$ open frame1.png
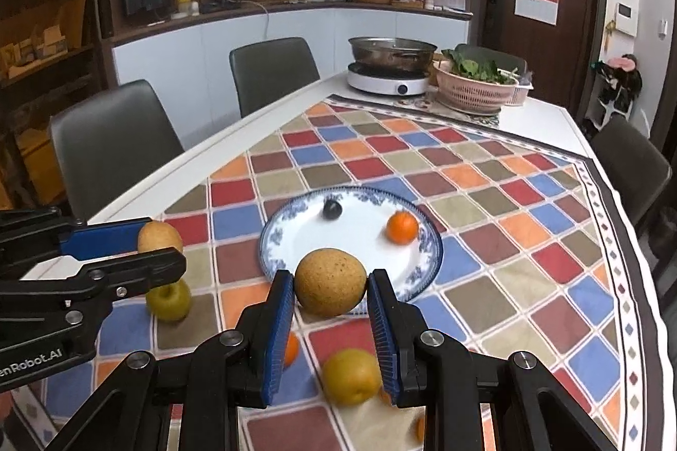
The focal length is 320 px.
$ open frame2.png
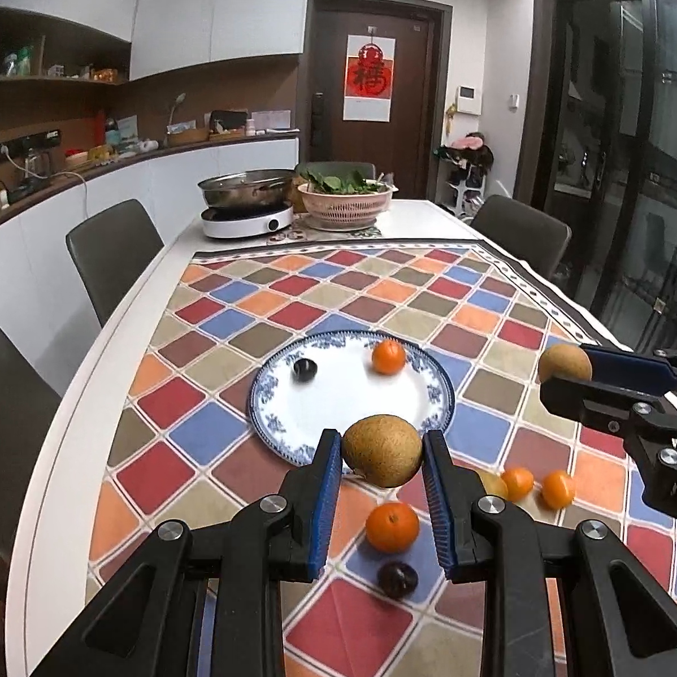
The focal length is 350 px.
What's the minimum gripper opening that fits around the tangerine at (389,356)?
1.6 in
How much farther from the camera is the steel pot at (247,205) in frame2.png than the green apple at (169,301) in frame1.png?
18.6 in
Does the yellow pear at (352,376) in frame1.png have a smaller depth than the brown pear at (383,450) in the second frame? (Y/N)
N
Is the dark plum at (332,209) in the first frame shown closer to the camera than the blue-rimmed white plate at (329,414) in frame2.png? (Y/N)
N
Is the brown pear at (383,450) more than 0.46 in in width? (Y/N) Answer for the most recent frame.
Y
